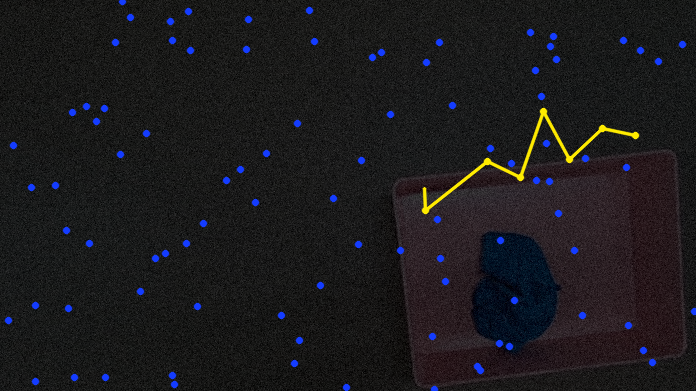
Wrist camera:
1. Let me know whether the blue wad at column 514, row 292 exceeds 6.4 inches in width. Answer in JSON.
{"estimate": false}
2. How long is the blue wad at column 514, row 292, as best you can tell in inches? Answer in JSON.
{"estimate_in": 5.8}
